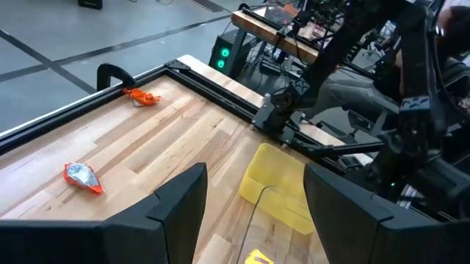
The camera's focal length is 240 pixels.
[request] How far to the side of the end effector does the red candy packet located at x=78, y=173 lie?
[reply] From here, 0.271 m to the left.
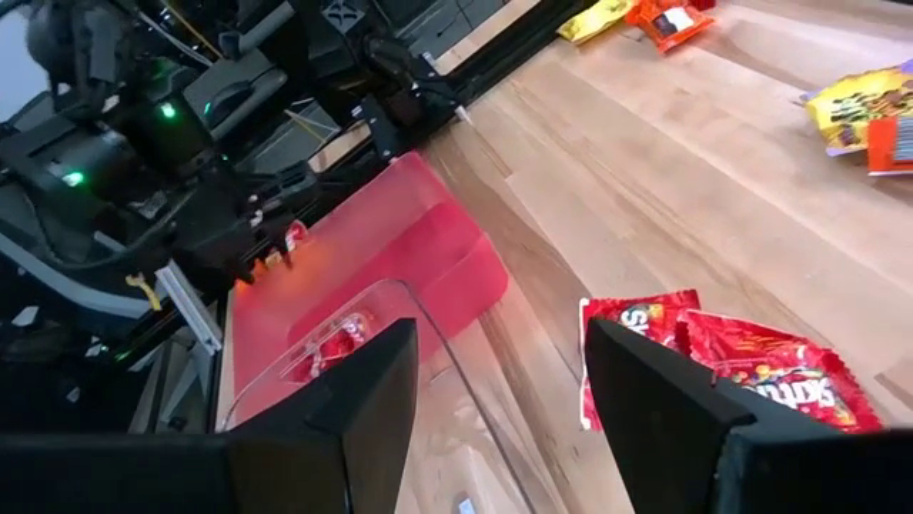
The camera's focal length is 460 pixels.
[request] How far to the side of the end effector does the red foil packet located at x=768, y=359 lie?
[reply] From here, 0.147 m to the right.
